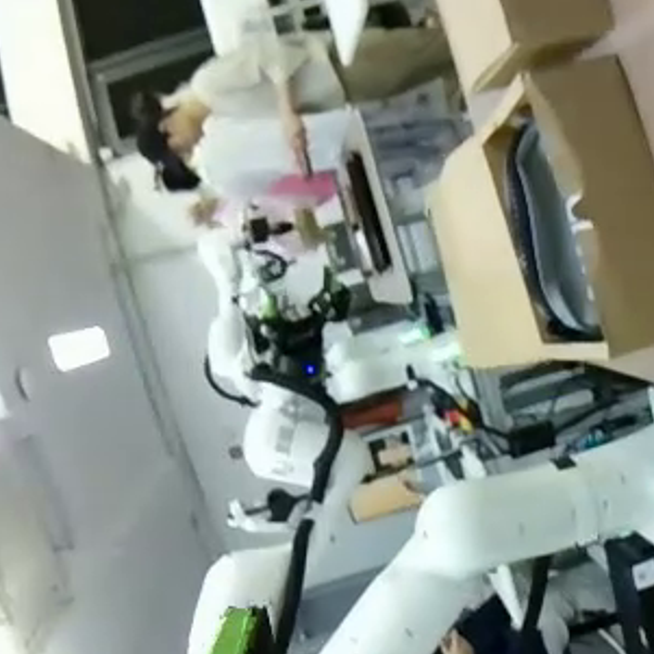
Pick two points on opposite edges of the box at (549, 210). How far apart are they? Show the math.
Actual size: about 24.4 cm
Endpoints: (517, 80), (586, 359)
Size in pixels = sqrt((586 - 517)^2 + (359 - 80)^2) = 287 px
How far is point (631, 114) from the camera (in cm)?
59.9
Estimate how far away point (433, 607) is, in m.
0.91
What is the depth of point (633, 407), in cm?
293.8
